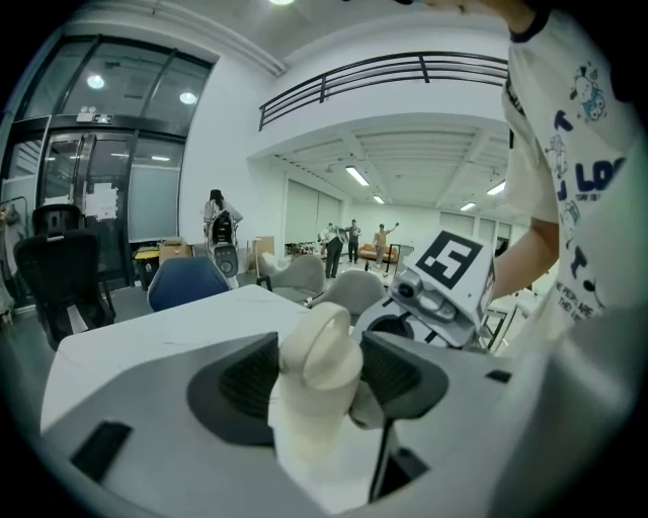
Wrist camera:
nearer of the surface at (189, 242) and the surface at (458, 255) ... The surface at (458, 255).
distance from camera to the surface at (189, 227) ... 2.03 m.
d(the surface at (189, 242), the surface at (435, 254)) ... 2.93 m.
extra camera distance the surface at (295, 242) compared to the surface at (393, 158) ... 1.75 m.
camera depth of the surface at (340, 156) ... 2.86 m.
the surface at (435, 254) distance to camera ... 0.13 m.
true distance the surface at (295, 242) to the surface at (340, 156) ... 2.50 m.
